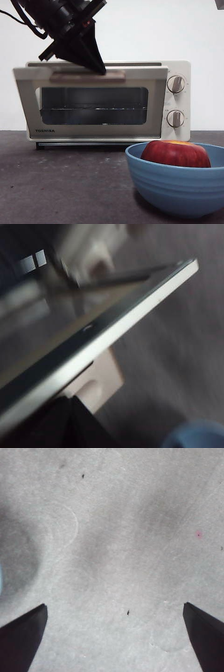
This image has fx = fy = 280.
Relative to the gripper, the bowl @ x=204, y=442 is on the right.
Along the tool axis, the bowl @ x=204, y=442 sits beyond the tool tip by 13 cm.
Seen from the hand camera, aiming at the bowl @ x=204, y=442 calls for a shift down.
